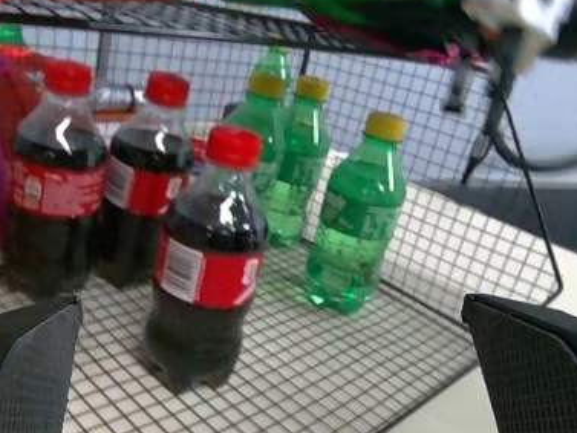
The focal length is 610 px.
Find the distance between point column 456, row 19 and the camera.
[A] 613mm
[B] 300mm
B
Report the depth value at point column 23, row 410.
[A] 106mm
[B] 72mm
B
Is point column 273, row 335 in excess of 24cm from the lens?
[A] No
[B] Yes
B
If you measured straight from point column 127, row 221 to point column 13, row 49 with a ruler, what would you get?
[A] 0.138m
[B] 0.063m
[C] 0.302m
C
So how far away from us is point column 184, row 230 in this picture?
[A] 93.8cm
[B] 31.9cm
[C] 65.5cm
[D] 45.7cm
B
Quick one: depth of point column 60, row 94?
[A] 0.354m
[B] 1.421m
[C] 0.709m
A
